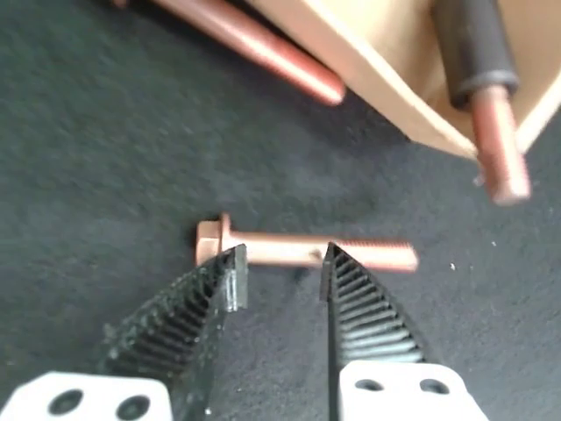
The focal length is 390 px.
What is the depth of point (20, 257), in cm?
12.1
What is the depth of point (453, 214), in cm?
15.1
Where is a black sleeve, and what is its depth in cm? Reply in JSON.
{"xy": [473, 39], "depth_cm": 12.0}
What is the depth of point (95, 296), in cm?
12.8
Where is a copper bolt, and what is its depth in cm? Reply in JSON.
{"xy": [307, 251], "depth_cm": 13.7}
